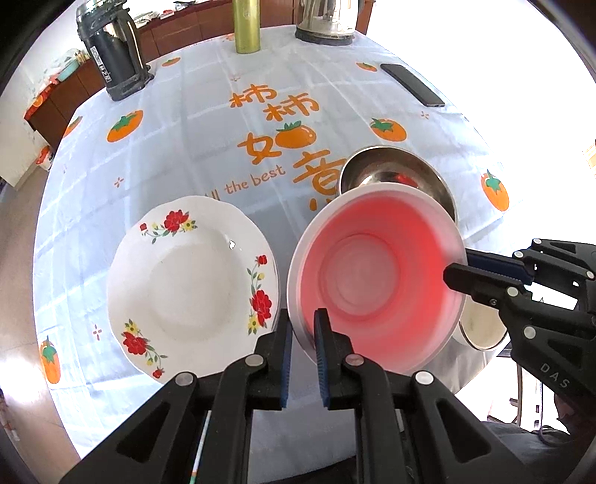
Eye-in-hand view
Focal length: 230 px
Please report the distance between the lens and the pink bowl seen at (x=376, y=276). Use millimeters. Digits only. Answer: 166
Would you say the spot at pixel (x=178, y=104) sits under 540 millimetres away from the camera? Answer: Yes
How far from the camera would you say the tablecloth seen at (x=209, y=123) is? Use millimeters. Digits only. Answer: 287
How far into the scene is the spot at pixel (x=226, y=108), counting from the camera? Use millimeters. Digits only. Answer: 298
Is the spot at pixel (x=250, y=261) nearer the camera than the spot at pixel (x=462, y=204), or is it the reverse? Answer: spot at pixel (x=250, y=261)
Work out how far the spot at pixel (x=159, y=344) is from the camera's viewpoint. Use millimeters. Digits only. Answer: 176
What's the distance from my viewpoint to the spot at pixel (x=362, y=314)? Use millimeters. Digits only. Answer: 165
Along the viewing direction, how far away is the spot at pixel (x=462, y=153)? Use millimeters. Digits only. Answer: 302
